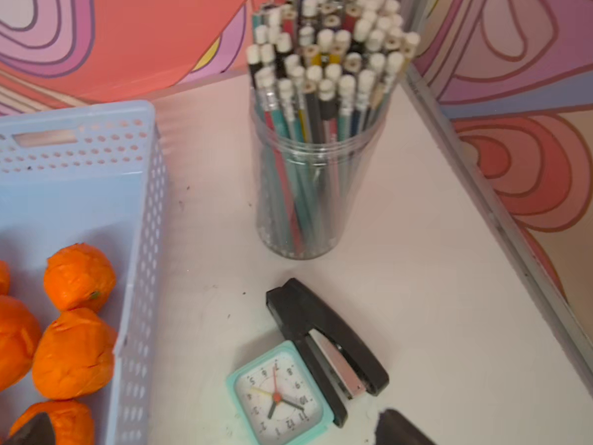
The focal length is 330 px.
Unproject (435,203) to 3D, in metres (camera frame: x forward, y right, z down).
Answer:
(0.364, 0.128, -0.016)

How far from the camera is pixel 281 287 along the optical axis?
285mm

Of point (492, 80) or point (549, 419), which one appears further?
point (492, 80)

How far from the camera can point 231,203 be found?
347 mm

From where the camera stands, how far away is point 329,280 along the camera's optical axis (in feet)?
1.044

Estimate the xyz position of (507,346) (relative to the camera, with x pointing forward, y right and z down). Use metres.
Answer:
(0.305, 0.161, 0.093)

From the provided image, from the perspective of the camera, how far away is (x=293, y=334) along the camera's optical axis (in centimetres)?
26.3

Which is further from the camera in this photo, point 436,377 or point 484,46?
point 484,46

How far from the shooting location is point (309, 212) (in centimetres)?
25.9

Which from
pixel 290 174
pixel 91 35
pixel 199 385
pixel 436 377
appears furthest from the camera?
pixel 91 35

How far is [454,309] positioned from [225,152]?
26.4 centimetres

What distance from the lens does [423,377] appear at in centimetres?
28.7

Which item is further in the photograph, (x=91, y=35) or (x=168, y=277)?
(x=91, y=35)

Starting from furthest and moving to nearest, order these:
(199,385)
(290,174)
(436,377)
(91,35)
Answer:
(91,35) → (436,377) → (199,385) → (290,174)

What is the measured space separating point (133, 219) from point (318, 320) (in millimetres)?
211

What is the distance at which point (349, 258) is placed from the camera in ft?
1.083

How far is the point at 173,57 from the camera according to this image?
0.419 m

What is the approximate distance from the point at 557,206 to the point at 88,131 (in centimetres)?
44.0

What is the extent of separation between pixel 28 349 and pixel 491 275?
400 mm

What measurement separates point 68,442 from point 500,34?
499 mm

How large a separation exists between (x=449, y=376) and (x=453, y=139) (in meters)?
0.268

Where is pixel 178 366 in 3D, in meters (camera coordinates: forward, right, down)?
(0.266, -0.101, 0.116)

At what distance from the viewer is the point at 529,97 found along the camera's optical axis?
363mm
